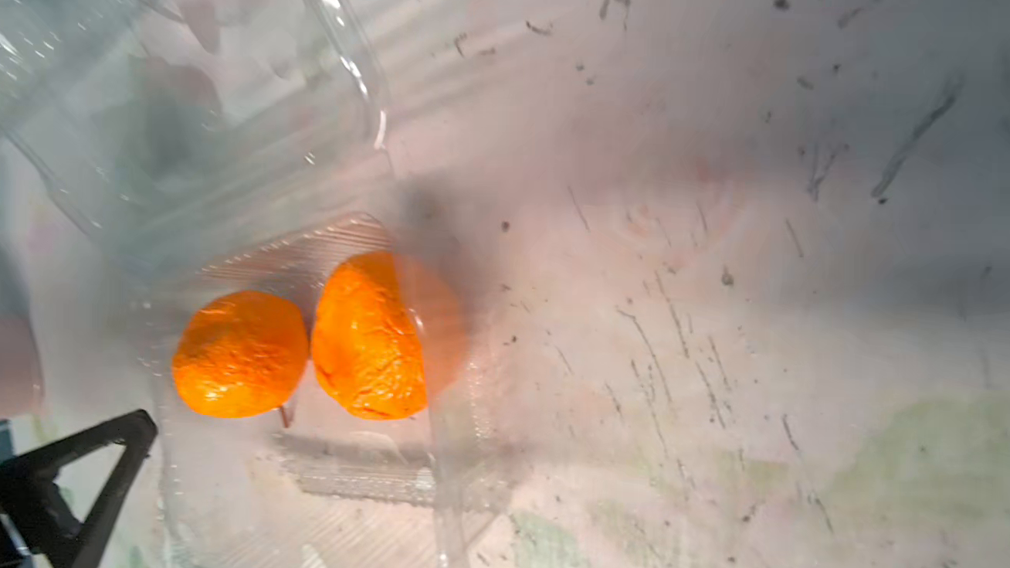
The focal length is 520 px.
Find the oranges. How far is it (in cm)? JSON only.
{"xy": [240, 353], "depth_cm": 21.7}
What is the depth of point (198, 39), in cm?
28.3
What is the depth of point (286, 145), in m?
0.25
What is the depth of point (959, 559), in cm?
13.0
